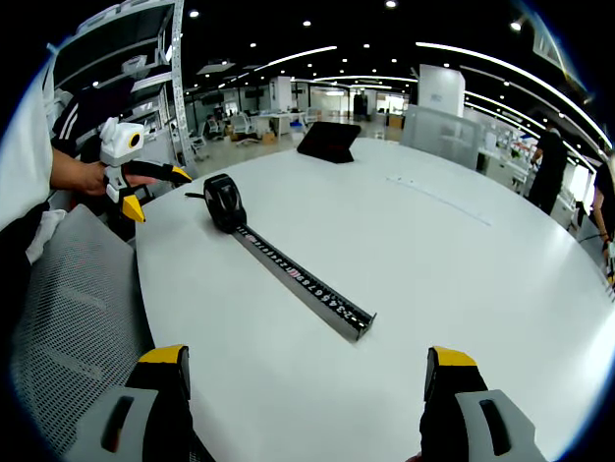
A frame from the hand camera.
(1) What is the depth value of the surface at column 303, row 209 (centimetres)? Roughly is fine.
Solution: approx. 37 centimetres
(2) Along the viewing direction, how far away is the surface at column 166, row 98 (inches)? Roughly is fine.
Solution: approx. 40 inches
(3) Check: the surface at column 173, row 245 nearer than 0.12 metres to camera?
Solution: no
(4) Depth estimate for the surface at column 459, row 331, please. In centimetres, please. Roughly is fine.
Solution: approx. 16 centimetres
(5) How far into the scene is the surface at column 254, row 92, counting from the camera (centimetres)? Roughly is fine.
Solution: approx. 498 centimetres
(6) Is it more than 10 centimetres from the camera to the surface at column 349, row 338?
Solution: yes
